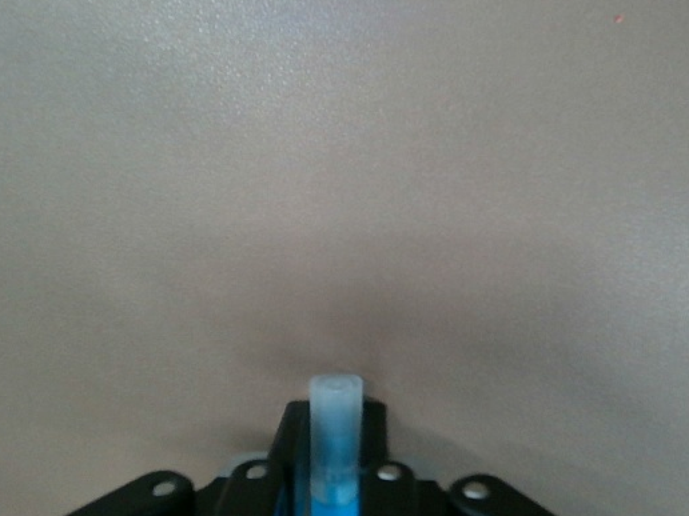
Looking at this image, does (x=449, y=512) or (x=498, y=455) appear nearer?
(x=449, y=512)

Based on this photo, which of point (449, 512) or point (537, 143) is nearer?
point (449, 512)

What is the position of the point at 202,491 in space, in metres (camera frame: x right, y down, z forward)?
(-0.033, 0.054, 0.122)

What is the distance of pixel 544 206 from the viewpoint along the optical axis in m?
0.148

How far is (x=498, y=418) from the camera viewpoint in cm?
15.7

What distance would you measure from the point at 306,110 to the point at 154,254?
0.062 m

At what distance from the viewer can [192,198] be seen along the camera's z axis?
154 millimetres

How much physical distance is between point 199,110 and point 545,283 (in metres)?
0.113

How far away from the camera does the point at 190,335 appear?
0.160 meters

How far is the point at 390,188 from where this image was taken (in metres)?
0.150

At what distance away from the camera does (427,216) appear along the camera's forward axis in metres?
0.150

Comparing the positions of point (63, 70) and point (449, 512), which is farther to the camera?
point (63, 70)

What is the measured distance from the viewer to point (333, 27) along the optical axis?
0.477 ft

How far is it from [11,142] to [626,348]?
7.61 inches

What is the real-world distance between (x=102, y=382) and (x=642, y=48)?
0.188m

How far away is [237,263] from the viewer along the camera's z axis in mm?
156

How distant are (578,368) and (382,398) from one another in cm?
6.0

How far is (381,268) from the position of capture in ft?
0.502

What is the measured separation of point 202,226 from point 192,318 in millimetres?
28

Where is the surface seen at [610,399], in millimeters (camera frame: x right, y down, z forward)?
(81, 43, 154)

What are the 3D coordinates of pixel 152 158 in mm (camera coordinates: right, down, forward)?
(-56, -29, 153)
